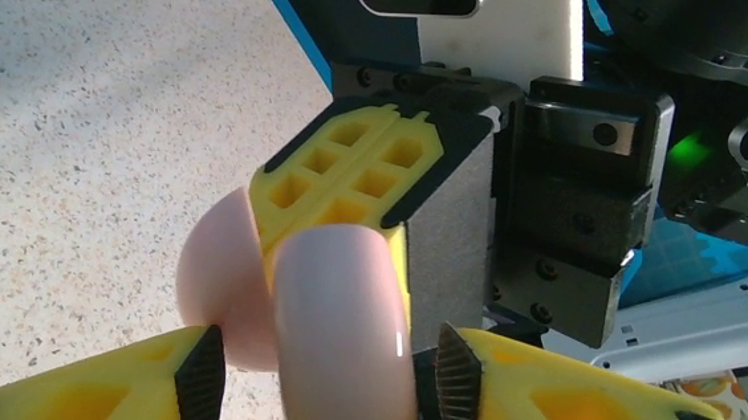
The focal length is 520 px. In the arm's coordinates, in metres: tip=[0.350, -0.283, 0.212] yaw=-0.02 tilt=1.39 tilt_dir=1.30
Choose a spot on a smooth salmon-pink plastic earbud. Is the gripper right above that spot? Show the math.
Smooth salmon-pink plastic earbud: pixel (342, 331)
Spot straight below the gripper: below the image
Error right in the image ≈ -0.017 m
Error up in the image ≈ -0.007 m (as if seen from straight overhead; perspective puts the point's pixel above the landing spot)
Image right, in the arm's axes = (cos(yaw), sin(yaw)) = (cos(-0.02), sin(-0.02)) = (1.000, -0.020)
Image up, in the arm's axes = (-sin(yaw), cos(yaw)) = (0.020, 1.000)
Move = error right · image right + error up · image up = -0.017 · (1.000, -0.020) + (-0.007) · (0.020, 1.000) = (-0.017, -0.007) m
New position = tip + move = (0.350, -0.283) + (-0.017, -0.007) = (0.333, -0.290) m
Distance to move = √((-0.017)² + (-0.007)²) = 0.018 m
Lined up (within 0.02 m)? 0.018 < 0.02, so yes
